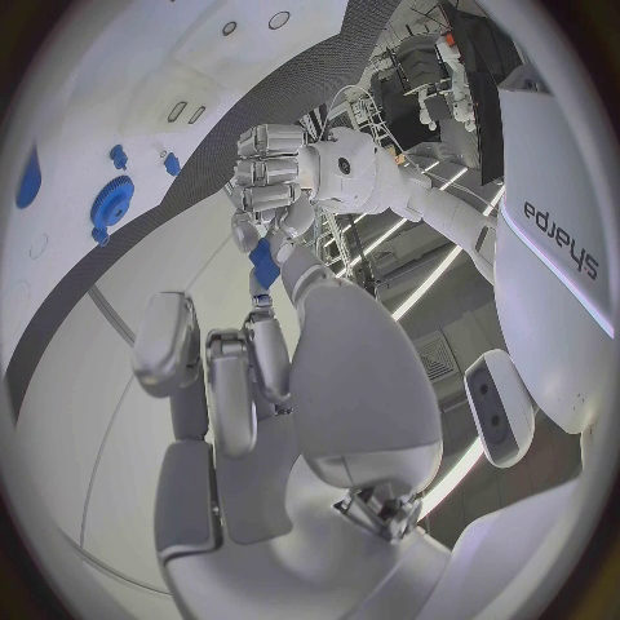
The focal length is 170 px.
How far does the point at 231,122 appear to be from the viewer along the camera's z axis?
0.227m

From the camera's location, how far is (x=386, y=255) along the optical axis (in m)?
3.421

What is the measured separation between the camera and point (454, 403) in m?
1.850

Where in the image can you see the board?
(116, 78)

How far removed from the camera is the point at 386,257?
345.0 cm

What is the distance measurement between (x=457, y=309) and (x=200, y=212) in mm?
3379

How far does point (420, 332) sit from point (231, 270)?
281.2 centimetres

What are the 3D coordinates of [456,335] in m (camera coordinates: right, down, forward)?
(2.316, 0.300, 2.057)

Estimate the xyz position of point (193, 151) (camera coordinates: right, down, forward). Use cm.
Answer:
(-18.3, -21.0, 20.8)

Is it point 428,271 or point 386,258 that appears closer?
point 428,271

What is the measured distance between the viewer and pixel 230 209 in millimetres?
1152

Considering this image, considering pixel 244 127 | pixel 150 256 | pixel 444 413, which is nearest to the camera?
pixel 244 127

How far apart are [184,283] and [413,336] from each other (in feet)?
10.052

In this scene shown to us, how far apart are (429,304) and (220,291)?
119.14 inches

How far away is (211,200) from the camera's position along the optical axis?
1059mm

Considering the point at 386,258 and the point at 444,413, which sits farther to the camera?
the point at 386,258

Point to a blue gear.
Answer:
(113,202)

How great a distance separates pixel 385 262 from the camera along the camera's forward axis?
3511mm

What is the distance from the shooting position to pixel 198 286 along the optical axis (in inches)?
41.08
